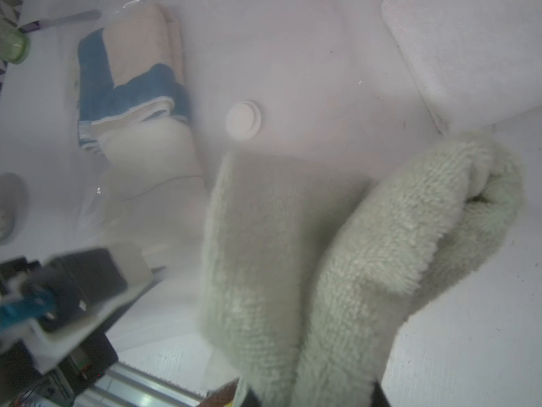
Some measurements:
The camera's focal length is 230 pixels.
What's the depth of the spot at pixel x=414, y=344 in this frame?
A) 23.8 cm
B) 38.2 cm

A

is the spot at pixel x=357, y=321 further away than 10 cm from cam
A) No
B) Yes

A

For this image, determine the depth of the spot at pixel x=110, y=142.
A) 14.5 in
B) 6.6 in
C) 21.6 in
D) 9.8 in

A

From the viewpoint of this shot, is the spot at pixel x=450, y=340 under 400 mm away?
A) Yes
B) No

A

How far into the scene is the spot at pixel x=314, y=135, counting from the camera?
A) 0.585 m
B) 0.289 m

B

